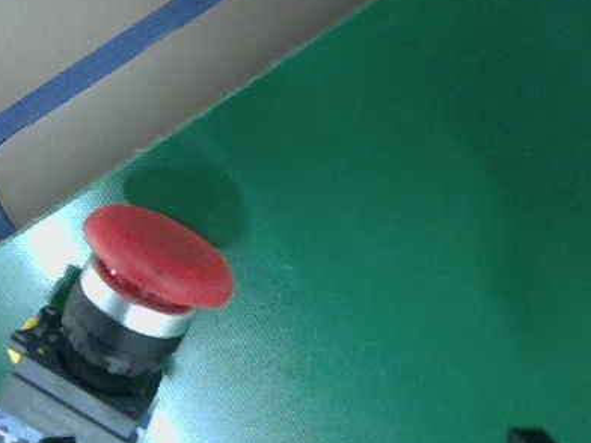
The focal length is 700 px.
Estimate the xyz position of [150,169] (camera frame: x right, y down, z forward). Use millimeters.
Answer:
(-39, -14, 183)

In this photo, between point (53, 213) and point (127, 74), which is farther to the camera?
point (127, 74)

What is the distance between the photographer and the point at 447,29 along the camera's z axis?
0.178 meters

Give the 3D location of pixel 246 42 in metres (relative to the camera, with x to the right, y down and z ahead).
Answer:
(-0.018, -0.064, 0.250)

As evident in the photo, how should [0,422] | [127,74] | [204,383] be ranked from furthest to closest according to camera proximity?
[127,74] > [204,383] > [0,422]

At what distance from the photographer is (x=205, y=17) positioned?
249 millimetres

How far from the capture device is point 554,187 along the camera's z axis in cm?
18.2

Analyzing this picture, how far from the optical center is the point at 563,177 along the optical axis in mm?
182

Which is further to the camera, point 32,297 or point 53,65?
point 53,65

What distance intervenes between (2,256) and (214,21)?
4.54 inches

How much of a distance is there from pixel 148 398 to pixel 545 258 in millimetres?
107

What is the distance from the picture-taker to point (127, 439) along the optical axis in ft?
0.557

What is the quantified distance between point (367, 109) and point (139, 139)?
10.7 centimetres

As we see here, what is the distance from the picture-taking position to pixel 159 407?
0.633 ft

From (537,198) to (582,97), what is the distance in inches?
1.07

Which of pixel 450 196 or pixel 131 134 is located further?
pixel 131 134

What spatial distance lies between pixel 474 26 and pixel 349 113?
0.037 m

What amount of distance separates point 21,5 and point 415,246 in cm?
17.2

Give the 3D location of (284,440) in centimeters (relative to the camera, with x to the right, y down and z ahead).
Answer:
(-0.3, 5.9, 19.2)

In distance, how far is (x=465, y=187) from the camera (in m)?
0.183

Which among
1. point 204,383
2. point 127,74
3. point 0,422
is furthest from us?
point 127,74

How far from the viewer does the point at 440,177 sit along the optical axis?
183mm

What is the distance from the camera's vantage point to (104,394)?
170 mm
